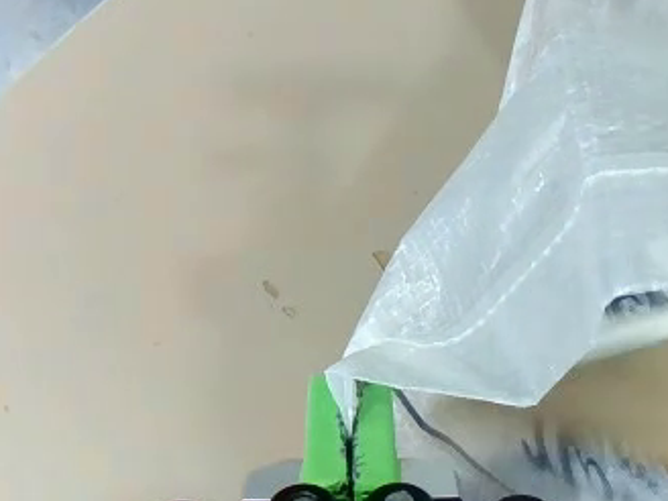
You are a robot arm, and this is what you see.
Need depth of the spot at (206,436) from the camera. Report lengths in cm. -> Around 38 cm.
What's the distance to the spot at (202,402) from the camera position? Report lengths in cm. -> Around 38 cm.
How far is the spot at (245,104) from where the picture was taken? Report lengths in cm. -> Around 35 cm.
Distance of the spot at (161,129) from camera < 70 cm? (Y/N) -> Y.
